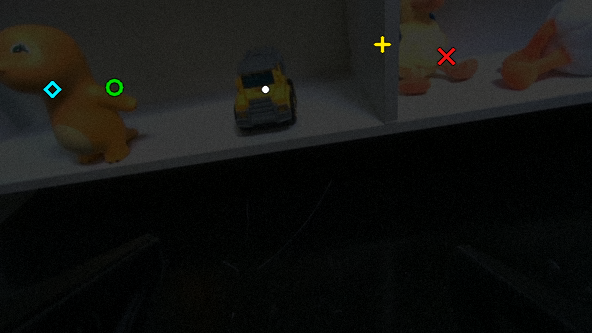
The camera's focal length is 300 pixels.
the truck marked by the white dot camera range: 29 centimeters
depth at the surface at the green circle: 46 centimeters
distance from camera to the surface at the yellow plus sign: 25 centimeters
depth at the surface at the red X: 40 centimeters
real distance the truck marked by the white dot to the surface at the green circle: 30 centimeters
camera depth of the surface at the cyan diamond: 27 centimeters
